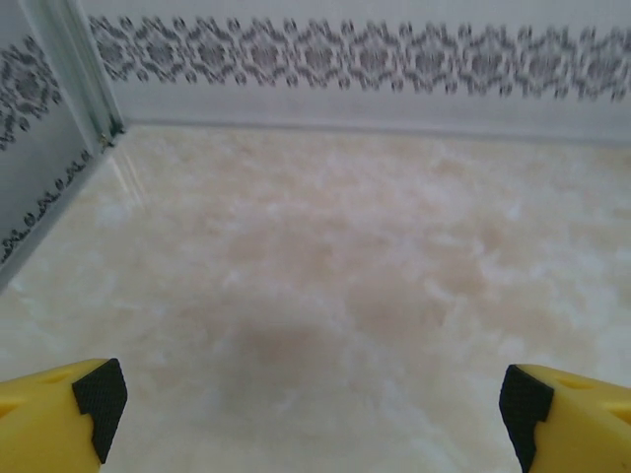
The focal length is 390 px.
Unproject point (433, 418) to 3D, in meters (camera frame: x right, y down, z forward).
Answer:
(0.073, 0.106, 0.228)

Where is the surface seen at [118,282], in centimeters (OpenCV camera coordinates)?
(-14.8, 3.3, 29.9)

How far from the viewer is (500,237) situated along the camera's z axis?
328mm

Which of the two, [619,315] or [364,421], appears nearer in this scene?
[364,421]

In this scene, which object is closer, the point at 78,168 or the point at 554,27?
the point at 554,27

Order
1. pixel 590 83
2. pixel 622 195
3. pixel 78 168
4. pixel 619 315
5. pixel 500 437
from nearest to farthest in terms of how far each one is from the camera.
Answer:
1. pixel 500 437
2. pixel 619 315
3. pixel 622 195
4. pixel 590 83
5. pixel 78 168

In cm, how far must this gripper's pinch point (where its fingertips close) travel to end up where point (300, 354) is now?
16.8

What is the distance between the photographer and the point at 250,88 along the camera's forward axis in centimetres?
45.3

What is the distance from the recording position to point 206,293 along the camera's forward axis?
292 mm

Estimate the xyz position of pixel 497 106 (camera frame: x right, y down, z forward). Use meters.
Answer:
(0.215, -0.152, 0.439)

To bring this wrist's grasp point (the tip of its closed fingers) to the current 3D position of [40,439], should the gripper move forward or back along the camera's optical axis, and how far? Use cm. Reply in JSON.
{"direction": "back", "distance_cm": 2.6}

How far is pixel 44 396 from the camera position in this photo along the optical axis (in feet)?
0.233

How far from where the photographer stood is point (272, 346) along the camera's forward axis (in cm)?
26.1

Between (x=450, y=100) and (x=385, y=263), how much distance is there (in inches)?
9.51

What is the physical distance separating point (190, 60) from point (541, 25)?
0.367m

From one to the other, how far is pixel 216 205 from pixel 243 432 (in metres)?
0.204

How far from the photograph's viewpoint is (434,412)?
23.0 cm

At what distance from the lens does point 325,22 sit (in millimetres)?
394

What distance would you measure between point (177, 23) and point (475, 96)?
1.098 feet

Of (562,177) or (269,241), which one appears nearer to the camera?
(269,241)

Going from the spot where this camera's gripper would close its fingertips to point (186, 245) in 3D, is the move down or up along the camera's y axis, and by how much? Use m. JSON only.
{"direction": "up", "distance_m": 0.029}

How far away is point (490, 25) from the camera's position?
38.1 centimetres

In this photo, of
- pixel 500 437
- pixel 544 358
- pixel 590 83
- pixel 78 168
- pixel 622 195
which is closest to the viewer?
pixel 500 437

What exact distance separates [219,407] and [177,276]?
11.2 cm

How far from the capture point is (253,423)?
227 millimetres

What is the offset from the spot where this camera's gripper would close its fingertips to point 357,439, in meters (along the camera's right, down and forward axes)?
(0.027, 0.080, 0.126)

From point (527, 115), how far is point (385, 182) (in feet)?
0.677
